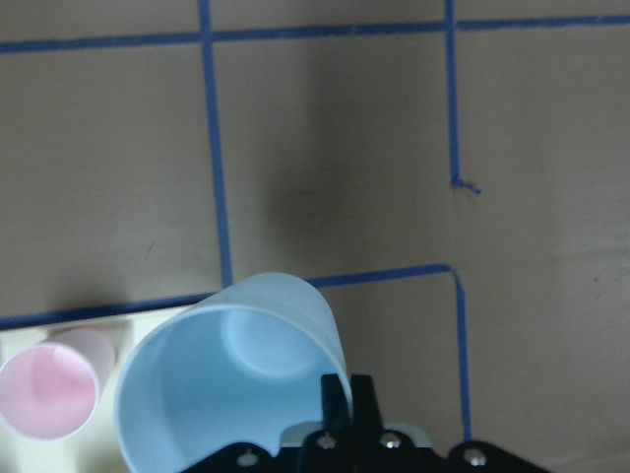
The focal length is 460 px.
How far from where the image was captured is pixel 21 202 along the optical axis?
1.365 feet

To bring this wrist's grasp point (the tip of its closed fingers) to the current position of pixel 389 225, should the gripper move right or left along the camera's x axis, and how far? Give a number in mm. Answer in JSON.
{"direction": "right", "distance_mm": 61}

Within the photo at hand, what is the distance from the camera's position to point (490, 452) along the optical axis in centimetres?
10.6

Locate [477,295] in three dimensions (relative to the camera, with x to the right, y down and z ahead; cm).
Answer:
(17.1, 6.1, 48.8)

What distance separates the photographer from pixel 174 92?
0.43 meters

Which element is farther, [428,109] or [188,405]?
[428,109]

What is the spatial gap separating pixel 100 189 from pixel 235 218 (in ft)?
0.41

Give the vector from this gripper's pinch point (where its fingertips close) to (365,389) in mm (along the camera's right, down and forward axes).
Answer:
(3, -10, -16)

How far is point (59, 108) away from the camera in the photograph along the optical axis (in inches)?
16.33

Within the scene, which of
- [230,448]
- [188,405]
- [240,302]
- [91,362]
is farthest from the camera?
[91,362]

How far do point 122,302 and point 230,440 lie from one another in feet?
0.96

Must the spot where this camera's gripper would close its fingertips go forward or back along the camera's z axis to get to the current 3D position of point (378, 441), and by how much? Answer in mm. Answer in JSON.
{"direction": "back", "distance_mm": 46}

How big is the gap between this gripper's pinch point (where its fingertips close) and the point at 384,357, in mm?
329

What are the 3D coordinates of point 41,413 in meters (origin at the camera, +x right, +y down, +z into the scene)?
(-0.226, 0.143, 0.373)

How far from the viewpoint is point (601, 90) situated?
490 mm

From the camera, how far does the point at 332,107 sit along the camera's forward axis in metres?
0.45

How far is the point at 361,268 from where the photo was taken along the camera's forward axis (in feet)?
1.53

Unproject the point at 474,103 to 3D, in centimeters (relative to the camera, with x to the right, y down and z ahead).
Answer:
(16.3, -13.9, 47.1)

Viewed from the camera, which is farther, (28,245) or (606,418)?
(606,418)

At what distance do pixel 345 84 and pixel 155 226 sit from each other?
23.0 centimetres

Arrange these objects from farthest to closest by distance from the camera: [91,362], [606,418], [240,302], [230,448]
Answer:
1. [606,418]
2. [91,362]
3. [240,302]
4. [230,448]

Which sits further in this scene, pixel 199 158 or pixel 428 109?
pixel 428 109

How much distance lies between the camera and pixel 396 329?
1.567 ft

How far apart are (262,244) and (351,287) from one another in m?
0.10

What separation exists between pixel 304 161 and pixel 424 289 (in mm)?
182

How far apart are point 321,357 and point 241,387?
0.04 metres

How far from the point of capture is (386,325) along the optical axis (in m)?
0.47
